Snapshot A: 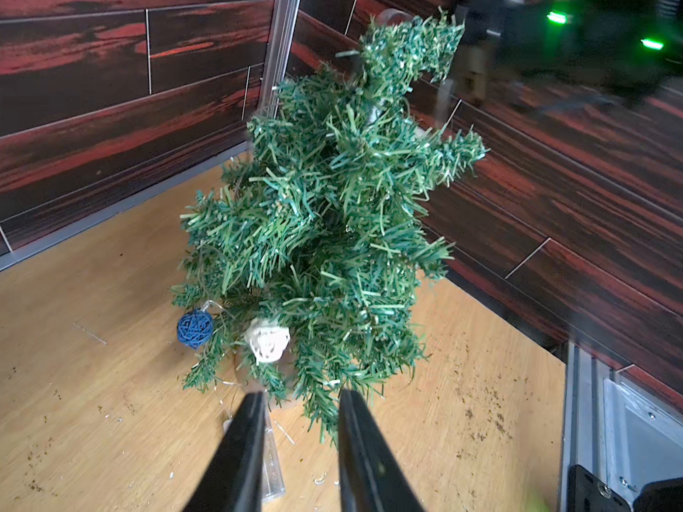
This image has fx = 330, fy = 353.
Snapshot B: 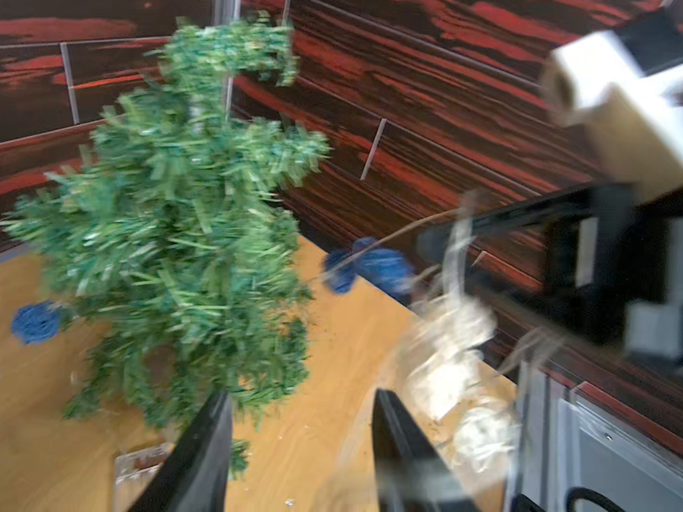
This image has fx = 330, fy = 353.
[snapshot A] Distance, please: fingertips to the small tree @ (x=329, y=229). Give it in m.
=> About 0.145 metres
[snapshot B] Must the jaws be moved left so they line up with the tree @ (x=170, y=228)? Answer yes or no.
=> Yes
